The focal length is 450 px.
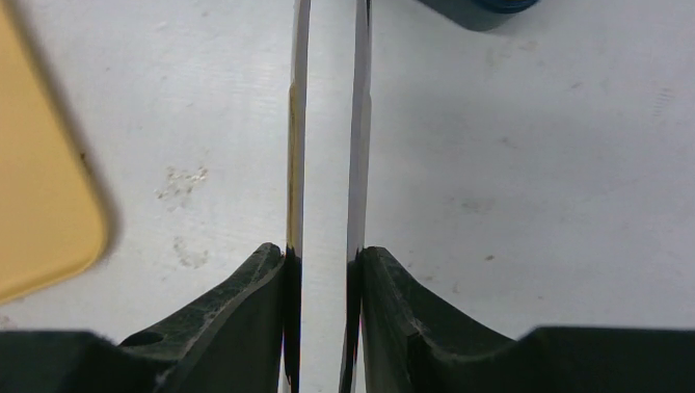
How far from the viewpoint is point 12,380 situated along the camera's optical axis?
0.100 feet

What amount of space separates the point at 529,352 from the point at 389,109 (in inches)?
9.83

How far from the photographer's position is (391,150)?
0.915ft

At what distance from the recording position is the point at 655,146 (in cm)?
27.4

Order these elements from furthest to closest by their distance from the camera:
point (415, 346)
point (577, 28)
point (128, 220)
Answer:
point (128, 220)
point (577, 28)
point (415, 346)

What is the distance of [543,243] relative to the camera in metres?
0.29

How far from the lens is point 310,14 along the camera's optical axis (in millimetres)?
264

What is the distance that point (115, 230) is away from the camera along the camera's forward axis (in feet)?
0.96

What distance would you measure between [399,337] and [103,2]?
0.28 meters

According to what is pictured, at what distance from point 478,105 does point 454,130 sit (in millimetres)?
20

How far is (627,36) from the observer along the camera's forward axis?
26.3cm

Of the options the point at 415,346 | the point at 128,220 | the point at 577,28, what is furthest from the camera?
the point at 128,220

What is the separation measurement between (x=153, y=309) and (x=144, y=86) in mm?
149

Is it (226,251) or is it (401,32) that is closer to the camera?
(401,32)

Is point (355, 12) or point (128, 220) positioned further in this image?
point (128, 220)

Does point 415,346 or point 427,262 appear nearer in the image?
point 415,346

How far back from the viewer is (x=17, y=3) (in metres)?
0.27

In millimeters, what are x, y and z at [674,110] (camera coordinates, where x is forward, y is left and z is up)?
(270, -193, 51)

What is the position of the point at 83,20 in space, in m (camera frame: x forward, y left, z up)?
(0.268, 0.162, 0.108)

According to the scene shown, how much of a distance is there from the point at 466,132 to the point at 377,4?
0.302ft

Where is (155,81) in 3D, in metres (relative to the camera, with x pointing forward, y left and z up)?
(0.275, 0.119, 0.071)

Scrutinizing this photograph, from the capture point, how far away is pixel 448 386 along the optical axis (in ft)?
0.16

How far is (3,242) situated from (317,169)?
8.70 inches
